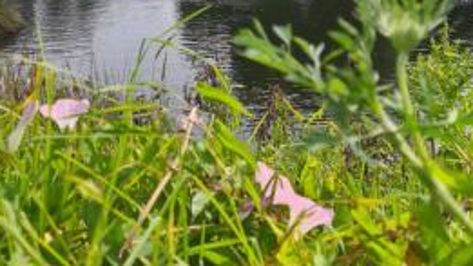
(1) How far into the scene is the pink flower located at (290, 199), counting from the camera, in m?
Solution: 0.755 m.
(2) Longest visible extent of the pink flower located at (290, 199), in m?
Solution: 0.056 m.
